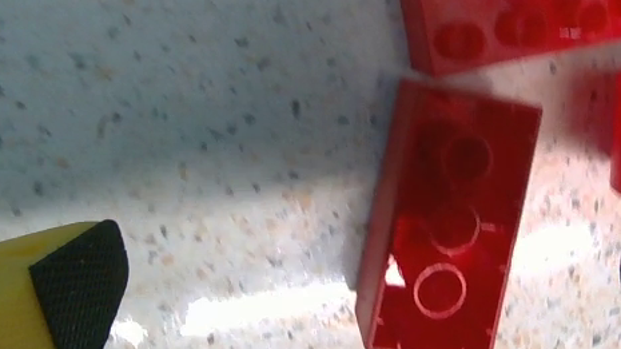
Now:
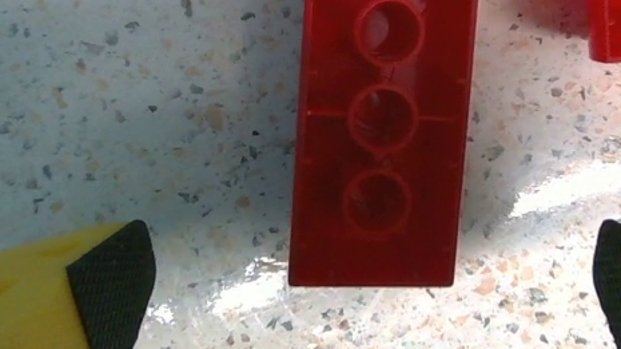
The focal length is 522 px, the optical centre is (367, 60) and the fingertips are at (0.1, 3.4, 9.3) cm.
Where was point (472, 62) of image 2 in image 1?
[526, 190]
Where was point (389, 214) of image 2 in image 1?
[448, 300]
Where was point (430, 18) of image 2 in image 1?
[498, 152]
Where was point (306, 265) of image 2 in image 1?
[380, 335]
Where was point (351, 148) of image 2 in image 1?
[424, 245]
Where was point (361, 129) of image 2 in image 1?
[435, 233]
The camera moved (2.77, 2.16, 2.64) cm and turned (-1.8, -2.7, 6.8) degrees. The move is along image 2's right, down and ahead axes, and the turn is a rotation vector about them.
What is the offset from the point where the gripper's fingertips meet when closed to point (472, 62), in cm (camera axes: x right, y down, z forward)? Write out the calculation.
In image 1: (526, 190)
Lens distortion: small
Corrected for the turn = (526, 190) rotated by (1.8, 2.7, -6.8) degrees = (566, 153)
Disparity in x = 566 − 472 = 94 px
Pixels from centre = 566 − 367 = 199 px
Depth = (focal length × move right − pixels from centre × move ahead) / disparity = (522 × 2.77 − 199 × 2.64) / 94 = (1445.94 − 525.36) / 94 = 920.58 / 94 = 9.8 cm
Right of the camera = (x − centre x) × depth / focal length = (472 − 367) × 9.8 / 522 = 2.0 cm
Down from the camera = (y − centre y) × depth / focal length = (62 − 60) × 9.8 / 522 = 0.0 cm
From the fingertips = (right, down, depth) − fingertips = (2.0, 0.0, 9.8) − (0.1, 3.4, 9.3) = (1.9, -3.4, 0.5) cm
Between the fingers? no
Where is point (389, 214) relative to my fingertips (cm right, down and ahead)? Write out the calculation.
In image 1: (448, 300)
Lens distortion: small
Corrected for the turn = (448, 300) rotated by (1.8, 2.7, -6.8) degrees = (499, 270)
Disparity in x = 499 − 389 = 110 px
Pixels from centre = 499 − 367 = 132 px
Depth = (focal length × move right − pixels from centre × move ahead) / disparity = (522 × 2.77 − 132 × 2.64) / 110 = (1445.94 − 348.48) / 110 = 1097.46 / 110 = 10.0 cm
Right of the camera = (x − centre x) × depth / focal length = (389 − 367) × 10.0 / 522 = 0.4 cm
Down from the camera = (y − centre y) × depth / focal length = (214 − 60) × 10.0 / 522 = 3.0 cm
From the fingertips = (right, down, depth) − fingertips = (0.4, 3.0, 10.0) − (0.1, 3.4, 9.3) = (0.3, -0.4, 0.7) cm
Between the fingers? maybe
